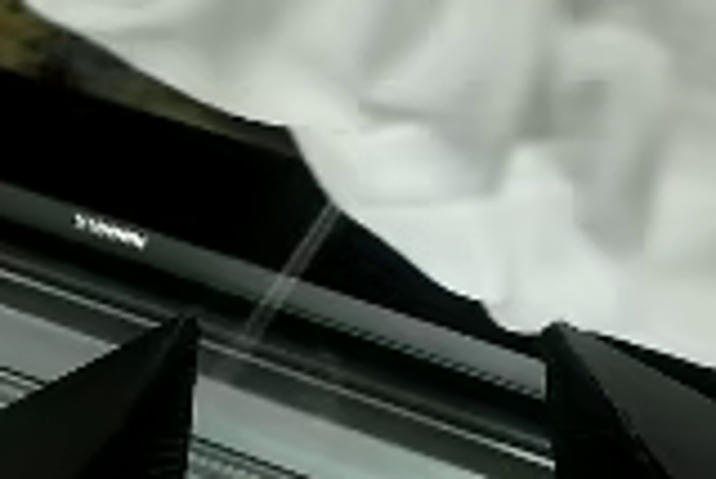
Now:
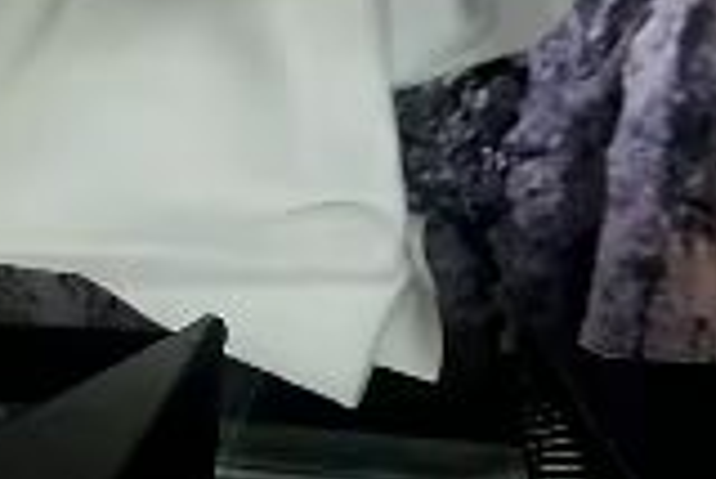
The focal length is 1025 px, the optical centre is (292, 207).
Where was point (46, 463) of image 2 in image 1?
on the gripper
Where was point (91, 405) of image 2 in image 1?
on the gripper
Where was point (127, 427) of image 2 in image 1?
on the gripper
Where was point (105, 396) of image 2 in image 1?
on the gripper
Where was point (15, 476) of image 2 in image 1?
on the gripper
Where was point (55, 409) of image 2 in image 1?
on the gripper
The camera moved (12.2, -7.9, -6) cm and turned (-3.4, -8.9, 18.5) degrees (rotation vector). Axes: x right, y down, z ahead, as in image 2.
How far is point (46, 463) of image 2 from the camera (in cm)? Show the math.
In image 1: it moves with the camera, so can't triangulate
Depth ≈ 11.5 cm
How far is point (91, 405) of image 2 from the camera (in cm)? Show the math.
In image 1: it moves with the camera, so can't triangulate
Depth ≈ 13.3 cm
